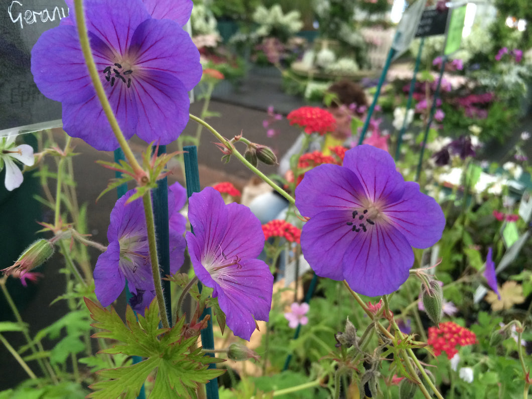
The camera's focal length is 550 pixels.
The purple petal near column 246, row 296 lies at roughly 18 cm from the camera.
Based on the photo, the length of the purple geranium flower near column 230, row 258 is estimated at 5 cm.
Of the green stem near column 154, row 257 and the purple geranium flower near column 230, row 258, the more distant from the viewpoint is the purple geranium flower.
